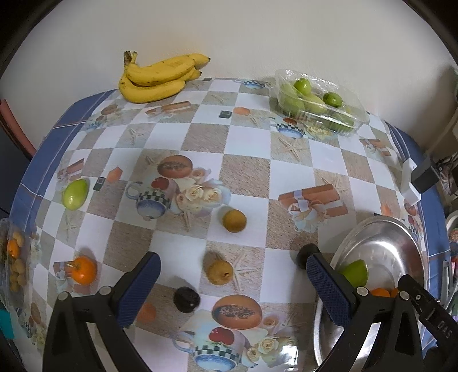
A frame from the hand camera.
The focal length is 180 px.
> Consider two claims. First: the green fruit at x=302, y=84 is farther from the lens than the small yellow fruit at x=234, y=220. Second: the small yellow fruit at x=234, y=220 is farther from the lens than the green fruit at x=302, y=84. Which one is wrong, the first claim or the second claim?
the second claim
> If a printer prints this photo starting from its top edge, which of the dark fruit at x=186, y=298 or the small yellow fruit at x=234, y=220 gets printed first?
the small yellow fruit
